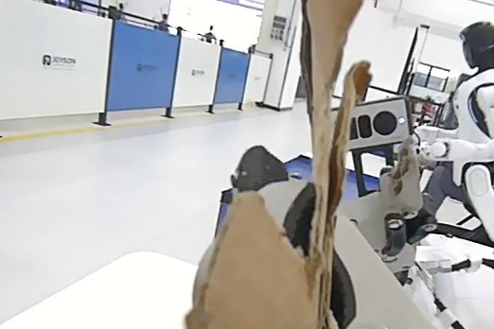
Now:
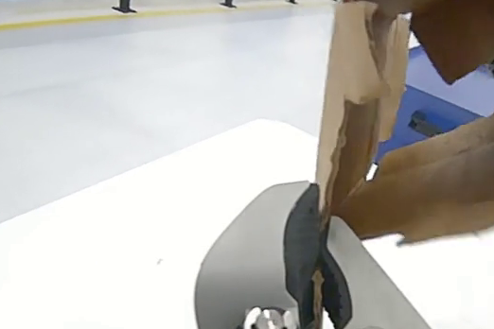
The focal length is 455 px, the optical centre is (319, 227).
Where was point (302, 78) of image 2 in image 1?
[184, 189]
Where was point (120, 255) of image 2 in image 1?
out of view
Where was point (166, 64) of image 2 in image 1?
[37, 188]
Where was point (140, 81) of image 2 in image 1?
[8, 208]
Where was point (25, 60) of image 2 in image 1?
out of view
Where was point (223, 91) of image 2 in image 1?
[102, 209]
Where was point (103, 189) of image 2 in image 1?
out of view
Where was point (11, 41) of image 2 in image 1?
out of view
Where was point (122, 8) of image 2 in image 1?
out of view
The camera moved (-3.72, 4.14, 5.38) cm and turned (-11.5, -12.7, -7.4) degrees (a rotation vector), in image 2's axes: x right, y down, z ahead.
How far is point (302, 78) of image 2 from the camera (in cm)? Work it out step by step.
In image 1: (184, 189)
Lens distortion: small
Without the rotation = (184, 189) rotated by (11.5, 12.7, 7.4) degrees = (297, 87)
Parallax in y = 87 - 78 = 9 px, too small to triangulate
Depth ~ 320.6 cm
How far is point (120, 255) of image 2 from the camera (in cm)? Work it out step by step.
In image 1: out of view, so can't triangulate
Depth ~ 45.6 cm
